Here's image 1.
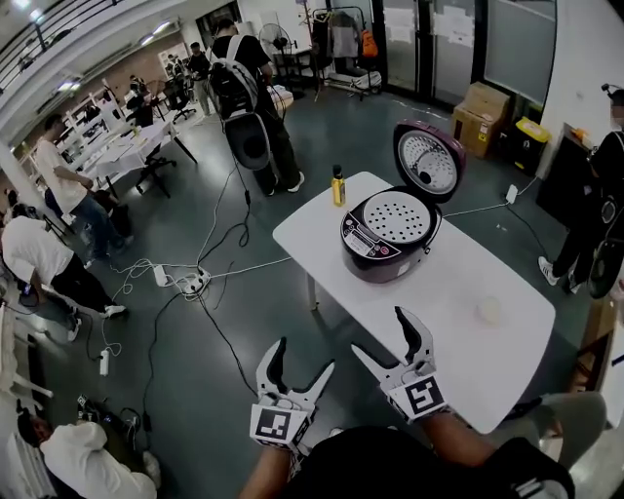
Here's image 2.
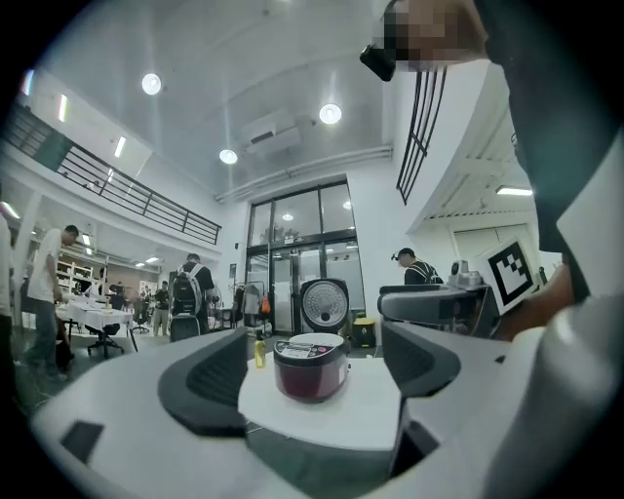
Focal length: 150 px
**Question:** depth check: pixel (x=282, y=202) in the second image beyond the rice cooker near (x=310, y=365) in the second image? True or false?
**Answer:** true

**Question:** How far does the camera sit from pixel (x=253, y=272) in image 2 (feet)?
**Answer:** Maybe 14.5 ft.

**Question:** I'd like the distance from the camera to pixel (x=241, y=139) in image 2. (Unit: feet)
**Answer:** 11.2 ft from the camera.

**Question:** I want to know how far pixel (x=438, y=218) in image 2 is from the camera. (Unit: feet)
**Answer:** I'd estimate 9.3 ft.

